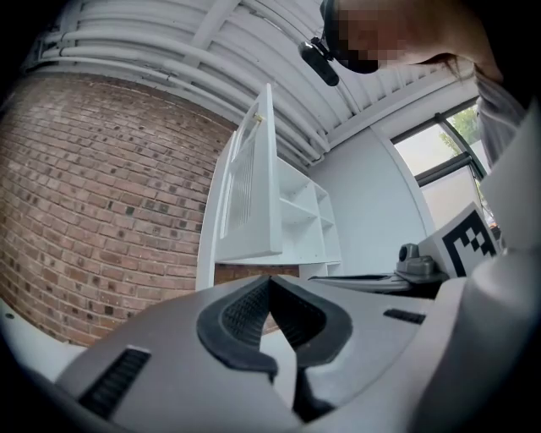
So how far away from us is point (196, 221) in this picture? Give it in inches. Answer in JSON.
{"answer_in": 25.5}
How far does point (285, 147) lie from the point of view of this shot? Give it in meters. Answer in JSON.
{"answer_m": 1.509}
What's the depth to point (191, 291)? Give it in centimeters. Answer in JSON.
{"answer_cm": 51.5}
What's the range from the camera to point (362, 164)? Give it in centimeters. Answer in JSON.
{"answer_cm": 127.2}
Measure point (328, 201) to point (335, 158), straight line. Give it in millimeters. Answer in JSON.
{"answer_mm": 863}
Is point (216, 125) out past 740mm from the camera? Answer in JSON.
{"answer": true}
